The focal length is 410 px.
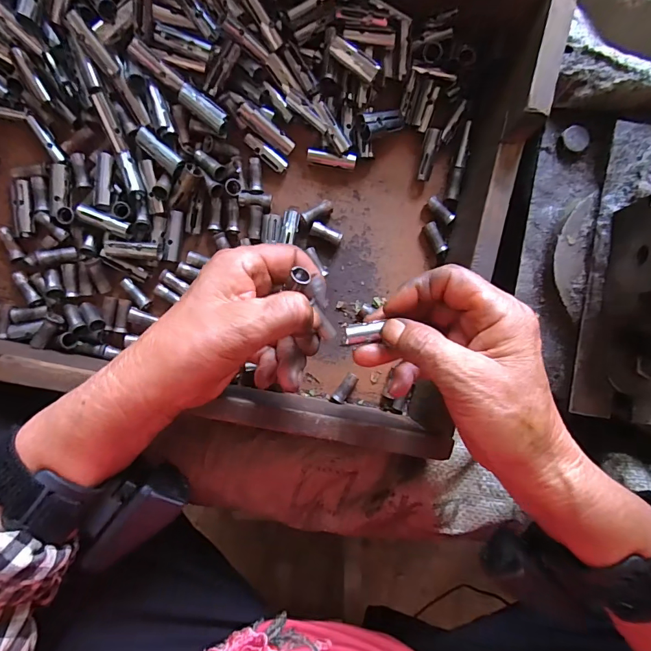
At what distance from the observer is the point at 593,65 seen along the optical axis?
0.920 feet

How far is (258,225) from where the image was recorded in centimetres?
30.9

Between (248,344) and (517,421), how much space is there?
13.4 cm

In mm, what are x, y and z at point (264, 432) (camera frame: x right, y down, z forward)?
(-49, 86, 331)

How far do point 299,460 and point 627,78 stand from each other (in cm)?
35.3

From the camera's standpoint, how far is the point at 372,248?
32.8 cm

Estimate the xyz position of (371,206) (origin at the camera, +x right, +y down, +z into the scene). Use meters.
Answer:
(0.037, -0.095, 0.328)

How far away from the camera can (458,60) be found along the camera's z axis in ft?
1.035

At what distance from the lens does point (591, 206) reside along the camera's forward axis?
0.947 feet

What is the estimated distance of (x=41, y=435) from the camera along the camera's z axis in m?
0.207

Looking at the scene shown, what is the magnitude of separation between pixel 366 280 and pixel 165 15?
22.6 centimetres

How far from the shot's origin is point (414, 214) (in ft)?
1.088

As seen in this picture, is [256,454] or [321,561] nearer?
[256,454]

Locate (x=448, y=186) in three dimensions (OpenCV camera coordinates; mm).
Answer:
(97, -110, 328)

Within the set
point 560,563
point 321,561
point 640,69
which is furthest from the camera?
point 321,561

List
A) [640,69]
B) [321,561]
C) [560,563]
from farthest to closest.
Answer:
1. [321,561]
2. [640,69]
3. [560,563]

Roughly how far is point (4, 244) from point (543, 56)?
0.379m

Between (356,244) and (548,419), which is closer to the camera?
(548,419)

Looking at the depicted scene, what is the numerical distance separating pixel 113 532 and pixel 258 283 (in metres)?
0.168

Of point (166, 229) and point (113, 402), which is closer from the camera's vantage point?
point (113, 402)

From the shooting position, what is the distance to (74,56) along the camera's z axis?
27.4 centimetres

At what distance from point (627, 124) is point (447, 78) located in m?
0.129

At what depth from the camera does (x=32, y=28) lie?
0.864ft
